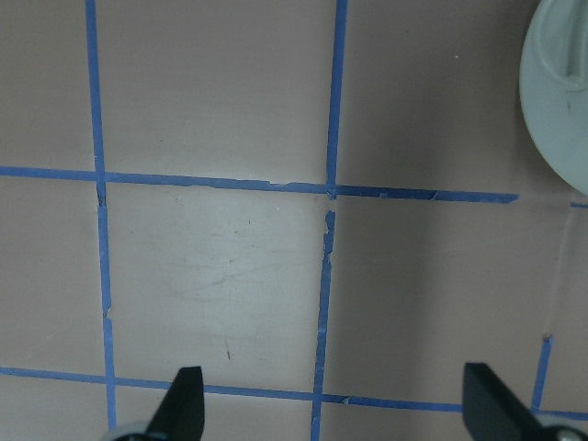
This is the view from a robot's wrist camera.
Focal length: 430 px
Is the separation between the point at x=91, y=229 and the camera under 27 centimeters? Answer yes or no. No
